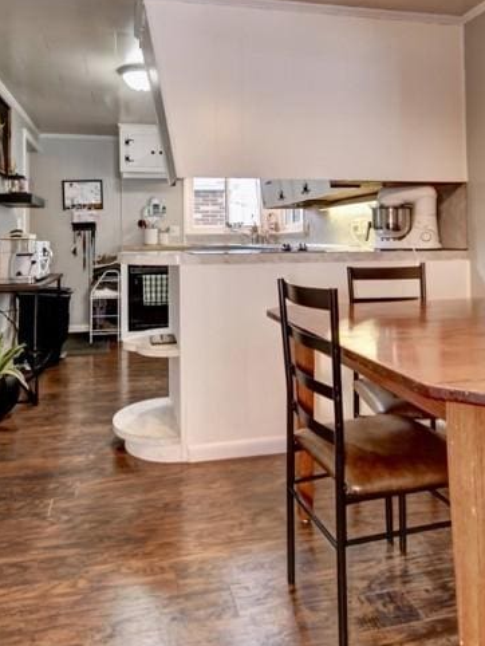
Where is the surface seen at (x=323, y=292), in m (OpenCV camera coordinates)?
(0.22, -0.08, 1.38)

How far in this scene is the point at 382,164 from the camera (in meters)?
3.01

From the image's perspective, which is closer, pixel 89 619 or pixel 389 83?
pixel 89 619

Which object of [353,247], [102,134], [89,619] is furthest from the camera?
[102,134]

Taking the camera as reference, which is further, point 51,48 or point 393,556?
point 51,48

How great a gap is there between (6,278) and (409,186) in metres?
2.87

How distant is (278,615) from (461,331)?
3.34 feet

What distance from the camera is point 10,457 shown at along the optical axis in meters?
2.79

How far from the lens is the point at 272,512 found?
7.27ft

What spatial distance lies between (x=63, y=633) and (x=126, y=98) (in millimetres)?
4194

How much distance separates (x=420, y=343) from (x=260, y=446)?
61.5 inches

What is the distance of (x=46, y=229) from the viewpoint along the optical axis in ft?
20.1

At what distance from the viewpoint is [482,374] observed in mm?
1100

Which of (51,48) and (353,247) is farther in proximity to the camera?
(353,247)

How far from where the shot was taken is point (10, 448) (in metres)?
2.92

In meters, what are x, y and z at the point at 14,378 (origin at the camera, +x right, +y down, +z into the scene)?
(-1.50, 0.35, 3.39)

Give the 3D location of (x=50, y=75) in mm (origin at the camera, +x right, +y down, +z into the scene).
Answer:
(-1504, -1938, 3871)

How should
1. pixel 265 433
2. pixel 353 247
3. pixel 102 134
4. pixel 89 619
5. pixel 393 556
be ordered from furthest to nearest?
pixel 102 134, pixel 353 247, pixel 265 433, pixel 393 556, pixel 89 619

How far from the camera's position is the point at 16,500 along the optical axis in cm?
233

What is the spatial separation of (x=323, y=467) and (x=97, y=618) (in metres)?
0.81

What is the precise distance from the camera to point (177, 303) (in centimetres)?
277

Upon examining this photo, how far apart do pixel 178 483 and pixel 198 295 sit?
92 centimetres

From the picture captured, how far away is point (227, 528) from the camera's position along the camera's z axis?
210cm
